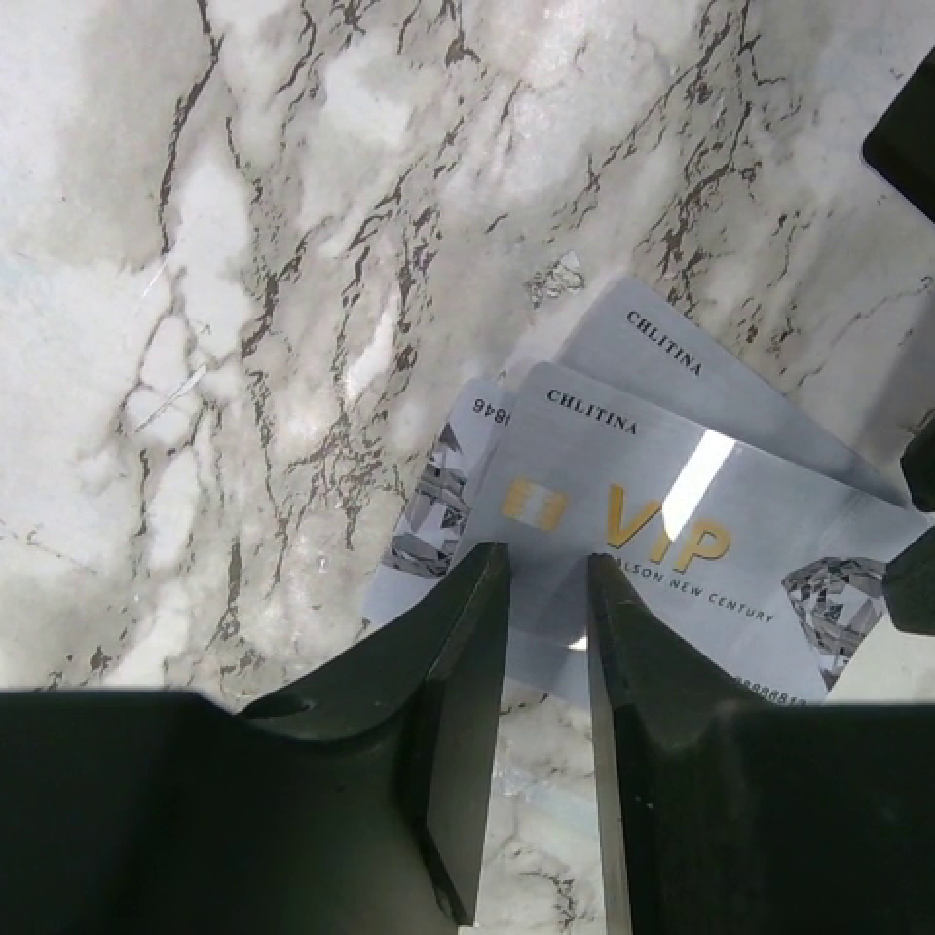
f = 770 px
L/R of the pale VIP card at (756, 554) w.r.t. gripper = Right.
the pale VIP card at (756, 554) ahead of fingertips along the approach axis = 7 mm.
